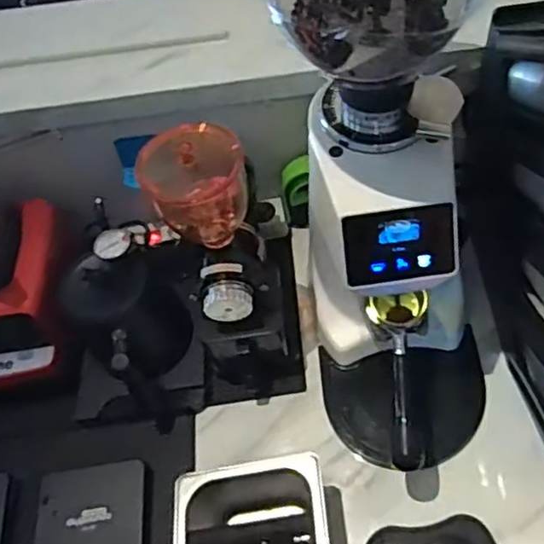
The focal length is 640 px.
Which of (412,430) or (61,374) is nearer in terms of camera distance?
(412,430)

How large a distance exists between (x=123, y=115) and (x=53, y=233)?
18.1cm

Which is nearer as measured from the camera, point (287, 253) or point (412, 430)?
point (412, 430)

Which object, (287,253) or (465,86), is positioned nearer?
(465,86)

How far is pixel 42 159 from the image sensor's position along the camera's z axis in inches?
32.98

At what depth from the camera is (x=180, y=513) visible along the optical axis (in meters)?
0.714

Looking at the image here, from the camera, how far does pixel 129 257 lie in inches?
30.60

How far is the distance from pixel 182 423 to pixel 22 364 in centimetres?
21.1

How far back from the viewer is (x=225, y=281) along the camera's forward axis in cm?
73.7

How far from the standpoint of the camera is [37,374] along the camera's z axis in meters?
0.906

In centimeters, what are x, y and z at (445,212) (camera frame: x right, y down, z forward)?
(17.0, -5.8, 60.5)

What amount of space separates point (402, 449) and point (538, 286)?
0.786ft

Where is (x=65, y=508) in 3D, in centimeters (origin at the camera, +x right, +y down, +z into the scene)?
(-24.1, 28.1, 82.0)

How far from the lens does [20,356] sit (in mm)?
853

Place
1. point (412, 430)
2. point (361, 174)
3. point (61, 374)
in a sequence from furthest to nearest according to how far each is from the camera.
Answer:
point (61, 374) > point (412, 430) > point (361, 174)

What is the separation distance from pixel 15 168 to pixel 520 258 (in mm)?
627

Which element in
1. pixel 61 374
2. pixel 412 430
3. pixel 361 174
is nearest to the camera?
pixel 361 174

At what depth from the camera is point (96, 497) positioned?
0.813 metres

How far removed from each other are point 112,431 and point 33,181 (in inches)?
13.26

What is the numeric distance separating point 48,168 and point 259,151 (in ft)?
0.913

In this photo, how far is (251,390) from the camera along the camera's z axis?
0.862 metres

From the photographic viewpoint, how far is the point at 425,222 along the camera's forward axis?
0.612m

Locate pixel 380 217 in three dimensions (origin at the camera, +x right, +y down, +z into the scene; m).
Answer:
(0.107, -0.053, 0.610)
